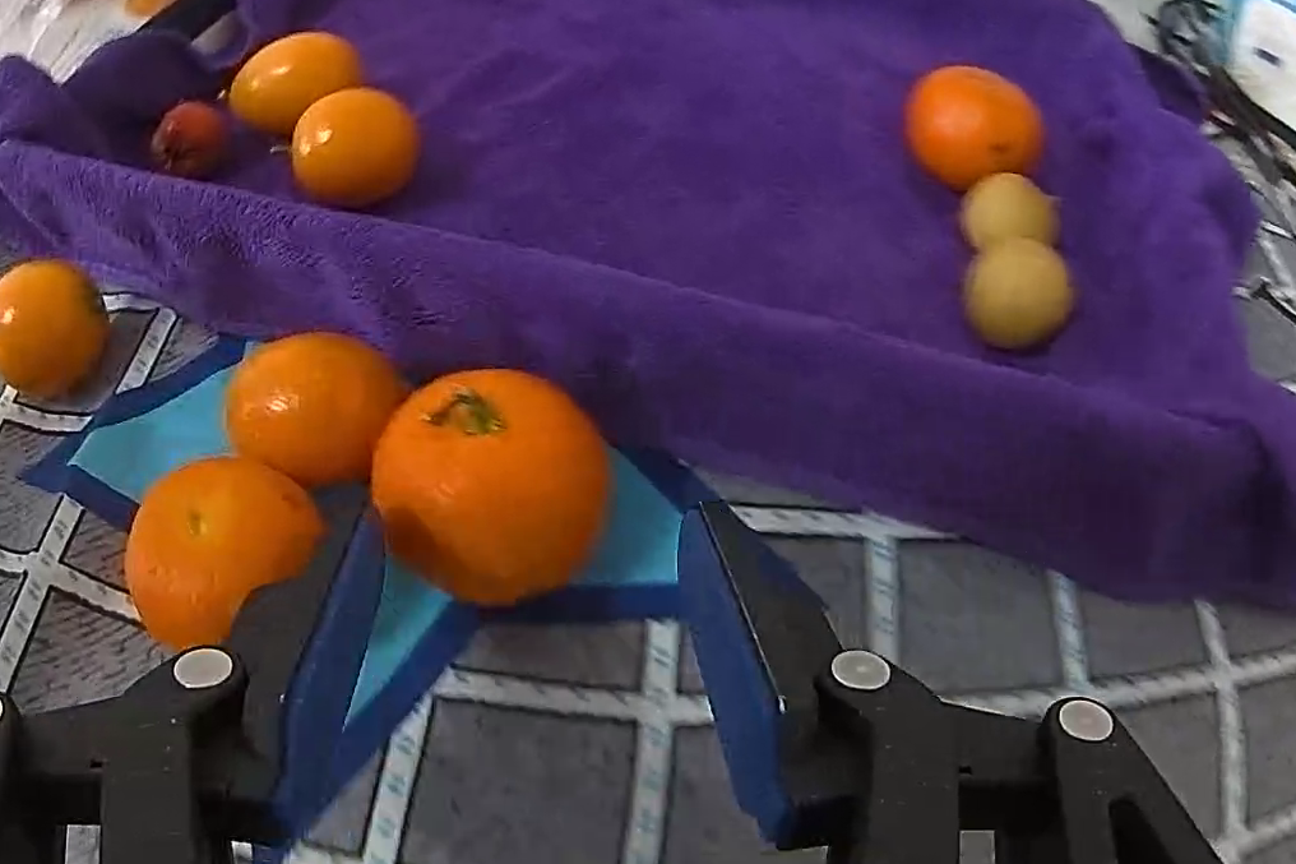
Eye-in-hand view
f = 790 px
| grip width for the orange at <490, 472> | 0.040 m |
